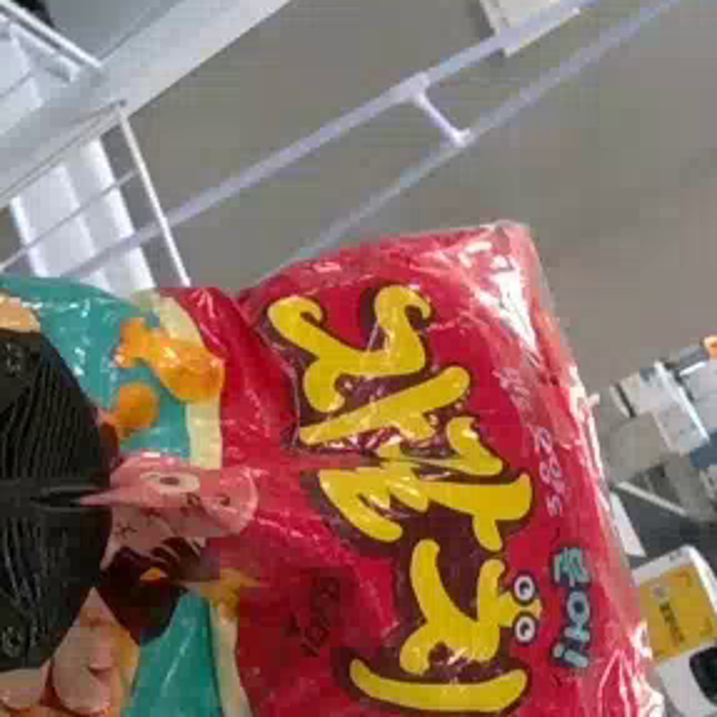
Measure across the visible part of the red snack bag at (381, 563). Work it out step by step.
True span ≈ 9.8 cm
Opposite edges: (216, 604), (607, 507)
Apparent span = √((607 − 216)² + (604 − 507)²) = 403 px
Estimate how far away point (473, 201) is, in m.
1.424
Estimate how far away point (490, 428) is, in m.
0.231
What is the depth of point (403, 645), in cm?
21.0
